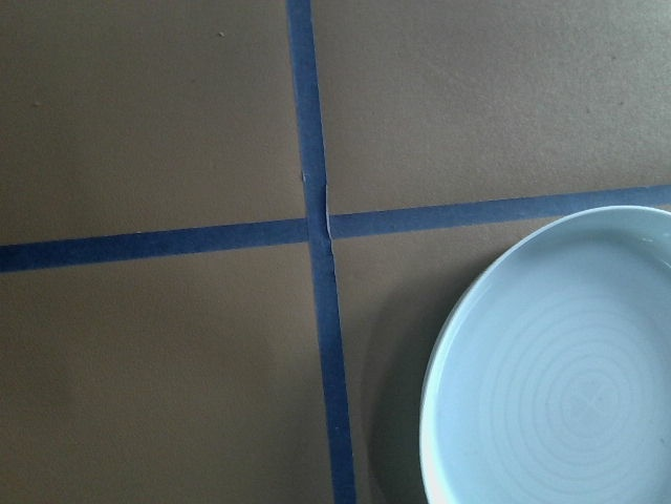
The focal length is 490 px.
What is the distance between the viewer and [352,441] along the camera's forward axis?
0.217m

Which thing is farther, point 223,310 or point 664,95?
point 664,95

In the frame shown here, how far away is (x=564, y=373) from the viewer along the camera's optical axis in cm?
23.1

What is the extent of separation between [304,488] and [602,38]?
0.812 ft

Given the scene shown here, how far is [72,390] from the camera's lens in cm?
19.2

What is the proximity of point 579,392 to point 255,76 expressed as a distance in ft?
0.671

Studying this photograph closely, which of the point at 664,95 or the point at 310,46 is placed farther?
the point at 664,95

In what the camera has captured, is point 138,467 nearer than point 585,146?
Yes

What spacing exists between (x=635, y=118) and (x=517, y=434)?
16.2 cm

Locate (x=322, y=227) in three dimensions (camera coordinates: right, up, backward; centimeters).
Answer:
(-0.5, 1.4, -21.0)

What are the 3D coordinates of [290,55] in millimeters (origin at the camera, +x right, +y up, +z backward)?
(-18, 85, -204)

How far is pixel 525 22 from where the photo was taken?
224mm

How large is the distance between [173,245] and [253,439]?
0.287 ft

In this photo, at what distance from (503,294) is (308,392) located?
9.7cm

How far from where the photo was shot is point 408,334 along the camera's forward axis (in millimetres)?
220

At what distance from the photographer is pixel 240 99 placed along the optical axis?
0.657ft

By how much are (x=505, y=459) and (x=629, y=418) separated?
68mm

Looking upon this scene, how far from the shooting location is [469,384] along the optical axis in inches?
8.71

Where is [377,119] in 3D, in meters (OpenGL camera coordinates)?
(0.018, 0.061, -0.212)

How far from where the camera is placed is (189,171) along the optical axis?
197 mm

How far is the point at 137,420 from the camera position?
0.198 m
